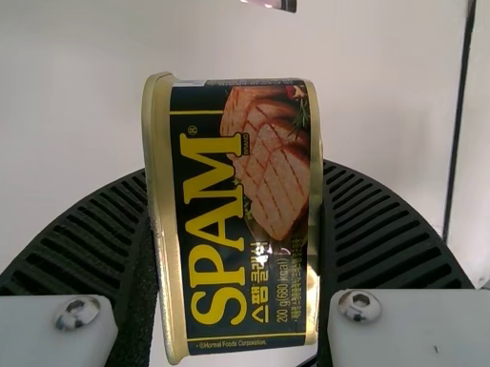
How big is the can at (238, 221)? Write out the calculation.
Real size ~ 8.0 cm
Opposite edges: (227, 80), (249, 348)
Apparent size = sqrt((249 - 227)**2 + (348 - 80)**2) = 269 px
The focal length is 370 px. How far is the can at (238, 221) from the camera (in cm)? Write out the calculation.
Depth = focal length * real size / apparent size = 370 * 8.0 / 269 = 11.0 cm
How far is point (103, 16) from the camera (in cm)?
21.6
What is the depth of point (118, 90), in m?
0.23
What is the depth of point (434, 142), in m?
0.53
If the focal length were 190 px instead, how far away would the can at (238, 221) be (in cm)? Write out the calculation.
Depth = focal length * real size / apparent size = 190 * 8.0 / 269 = 5.7 cm
